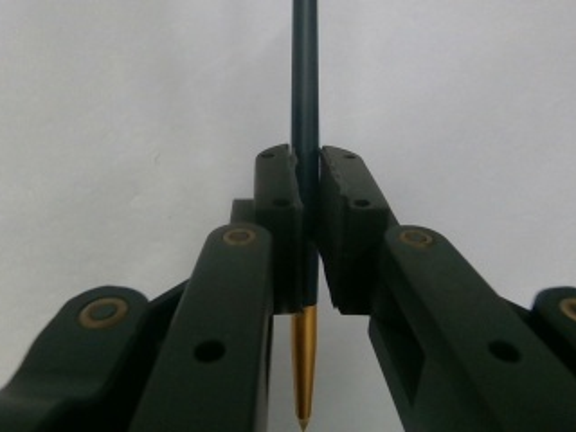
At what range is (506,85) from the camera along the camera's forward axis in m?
0.158

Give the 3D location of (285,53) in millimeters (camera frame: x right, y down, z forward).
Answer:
(-1, -60, 144)

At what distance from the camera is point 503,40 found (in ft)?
0.518

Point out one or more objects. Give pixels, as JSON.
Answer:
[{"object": "pen", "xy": [305, 81]}]

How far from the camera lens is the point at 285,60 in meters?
0.144

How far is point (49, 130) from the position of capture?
0.132 m

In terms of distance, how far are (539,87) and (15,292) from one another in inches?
8.43

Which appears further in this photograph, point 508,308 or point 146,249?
point 146,249

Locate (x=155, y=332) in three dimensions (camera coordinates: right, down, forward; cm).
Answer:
(-2.3, 2.0, 6.6)

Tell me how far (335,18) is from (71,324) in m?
0.136

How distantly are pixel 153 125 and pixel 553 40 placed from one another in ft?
0.538

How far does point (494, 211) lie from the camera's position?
159 millimetres

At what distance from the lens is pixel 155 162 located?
0.138m

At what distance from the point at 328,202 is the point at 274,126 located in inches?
2.20

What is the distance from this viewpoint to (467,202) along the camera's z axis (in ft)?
0.515

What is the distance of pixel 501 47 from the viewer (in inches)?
6.21

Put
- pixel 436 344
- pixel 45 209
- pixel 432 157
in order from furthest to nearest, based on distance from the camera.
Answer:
pixel 432 157 > pixel 45 209 > pixel 436 344

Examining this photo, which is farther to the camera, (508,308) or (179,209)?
(179,209)
